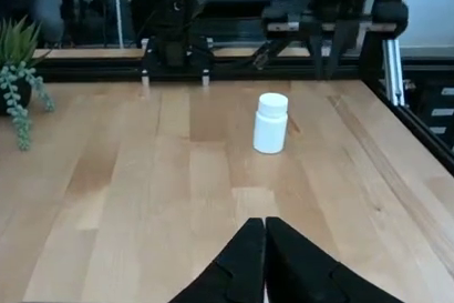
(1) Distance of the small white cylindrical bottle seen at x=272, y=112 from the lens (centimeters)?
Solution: 43.4 centimeters
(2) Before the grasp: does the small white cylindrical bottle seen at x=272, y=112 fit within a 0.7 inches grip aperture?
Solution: nope
